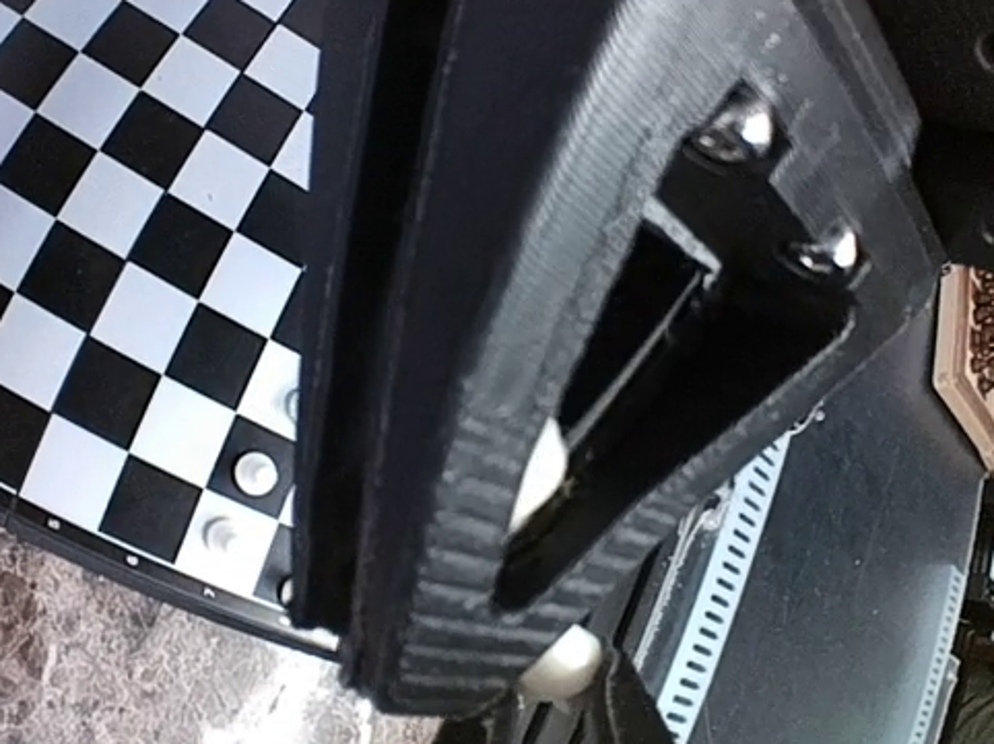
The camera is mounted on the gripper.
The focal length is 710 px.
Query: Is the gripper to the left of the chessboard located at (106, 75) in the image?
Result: nope
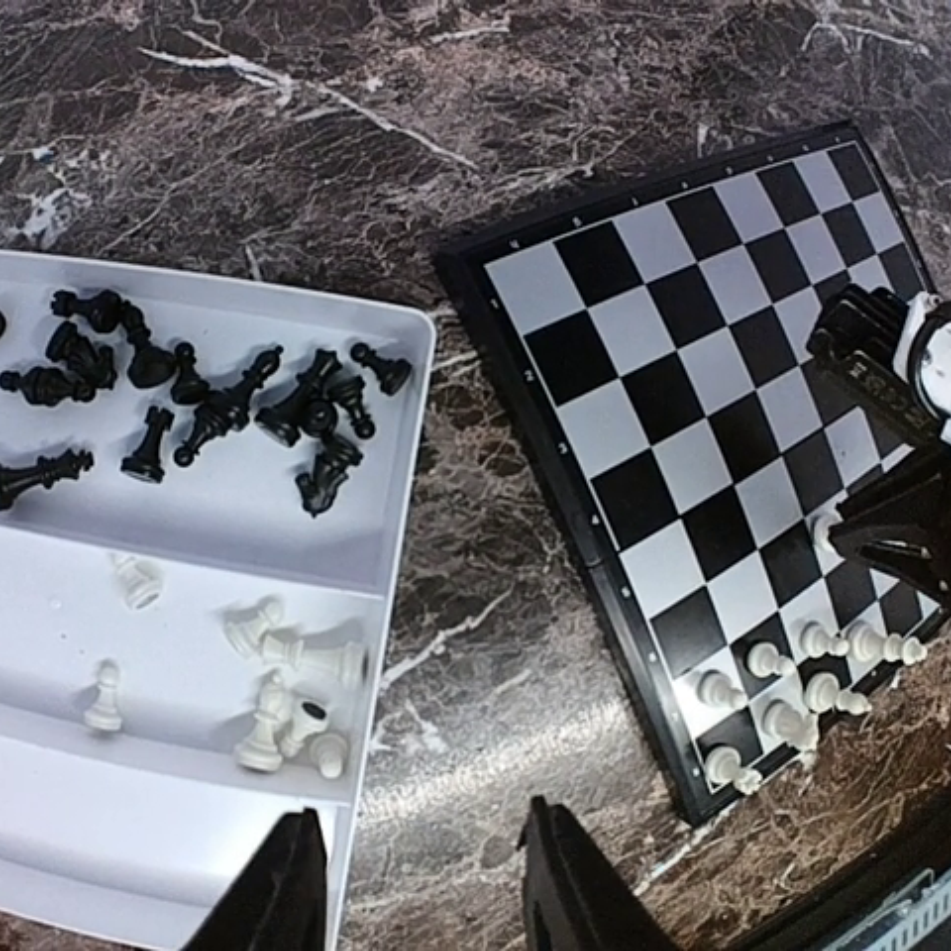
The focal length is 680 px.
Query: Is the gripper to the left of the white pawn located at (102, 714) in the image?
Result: nope
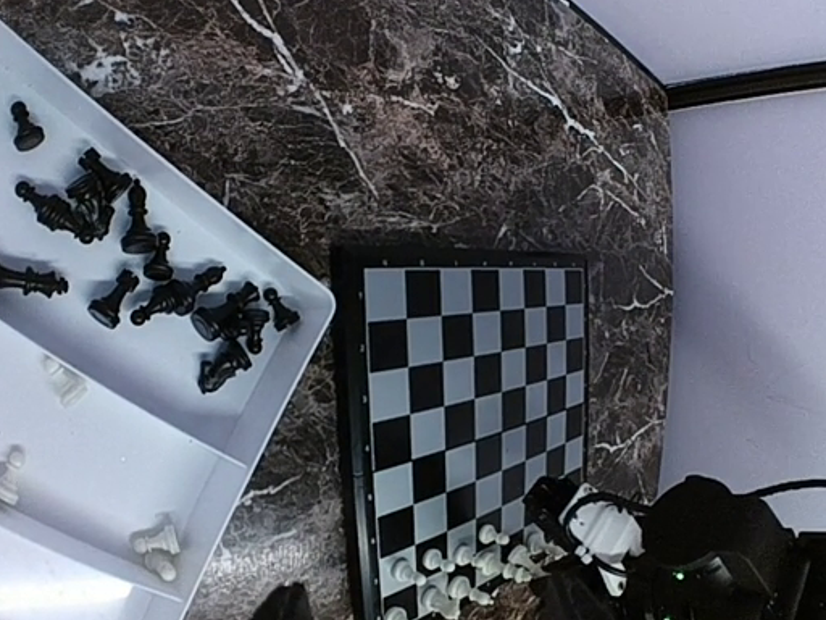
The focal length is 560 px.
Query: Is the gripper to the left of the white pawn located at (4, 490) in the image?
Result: nope
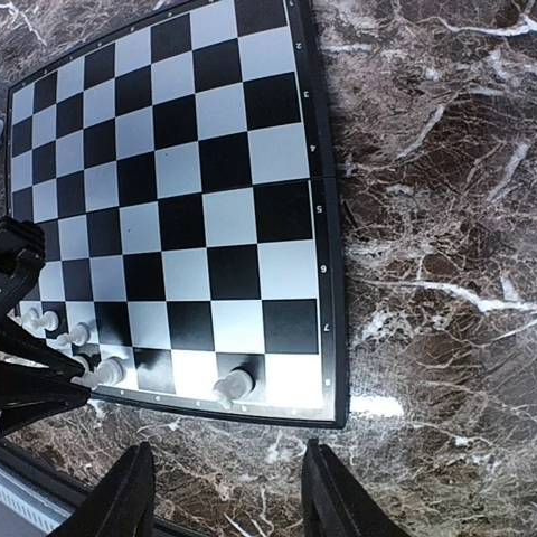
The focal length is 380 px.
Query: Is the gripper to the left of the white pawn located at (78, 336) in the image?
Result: nope
